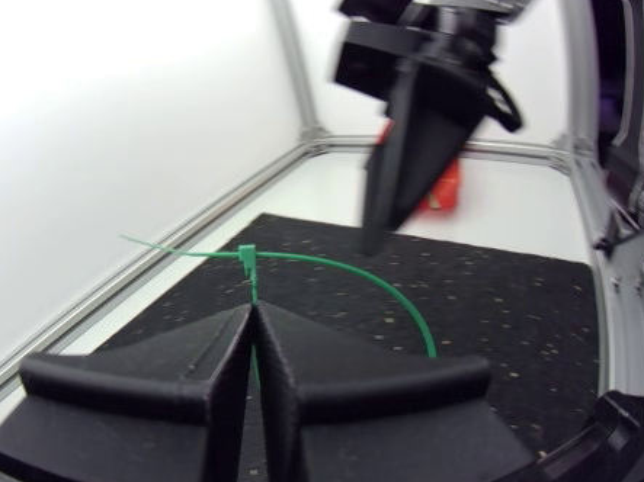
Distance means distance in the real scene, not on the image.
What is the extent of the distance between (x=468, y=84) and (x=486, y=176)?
0.561 metres

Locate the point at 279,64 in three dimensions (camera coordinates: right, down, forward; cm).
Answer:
(-9.7, -47.6, 79.5)

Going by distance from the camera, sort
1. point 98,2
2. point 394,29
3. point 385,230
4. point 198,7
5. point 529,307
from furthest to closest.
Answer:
point 198,7 → point 98,2 → point 529,307 → point 394,29 → point 385,230

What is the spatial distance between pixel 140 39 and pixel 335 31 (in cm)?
47.9

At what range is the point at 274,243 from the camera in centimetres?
53.8

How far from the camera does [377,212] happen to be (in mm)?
162

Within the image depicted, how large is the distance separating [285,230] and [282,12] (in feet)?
1.947

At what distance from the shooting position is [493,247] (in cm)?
44.5

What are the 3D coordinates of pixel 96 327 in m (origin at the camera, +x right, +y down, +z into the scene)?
(-0.359, 0.150, 0.434)

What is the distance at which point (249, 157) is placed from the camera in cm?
76.3

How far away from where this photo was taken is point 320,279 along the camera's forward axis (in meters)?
0.445

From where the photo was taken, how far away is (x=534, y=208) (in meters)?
0.501

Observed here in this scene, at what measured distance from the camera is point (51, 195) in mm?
385

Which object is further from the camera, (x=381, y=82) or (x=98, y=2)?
(x=98, y=2)

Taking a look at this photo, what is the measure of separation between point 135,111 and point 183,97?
11.4 centimetres

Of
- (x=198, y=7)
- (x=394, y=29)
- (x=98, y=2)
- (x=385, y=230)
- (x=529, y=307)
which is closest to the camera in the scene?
(x=385, y=230)

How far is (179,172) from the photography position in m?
0.600

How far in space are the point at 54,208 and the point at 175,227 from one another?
251mm

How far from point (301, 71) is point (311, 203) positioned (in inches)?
16.02

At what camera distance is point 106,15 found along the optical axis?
38.1 cm

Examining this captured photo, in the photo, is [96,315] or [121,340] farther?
[96,315]

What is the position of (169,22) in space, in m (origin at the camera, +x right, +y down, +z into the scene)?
(-0.280, -0.435, 0.493)

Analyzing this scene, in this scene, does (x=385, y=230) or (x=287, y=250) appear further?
(x=287, y=250)
